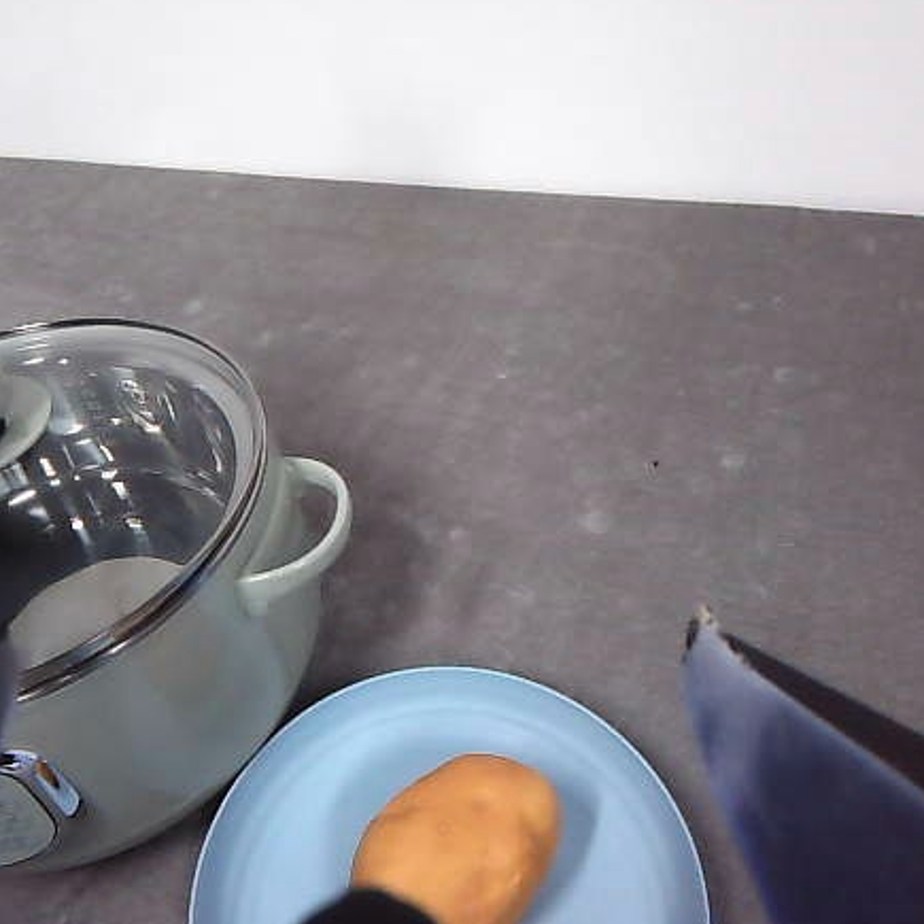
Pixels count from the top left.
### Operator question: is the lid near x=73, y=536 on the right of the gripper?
Nope.

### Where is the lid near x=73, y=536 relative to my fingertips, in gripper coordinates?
Left 15.1cm, down 15.5cm and forward 35.6cm.

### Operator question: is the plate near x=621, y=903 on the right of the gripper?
Yep.

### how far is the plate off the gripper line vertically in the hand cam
Down 22.8cm.

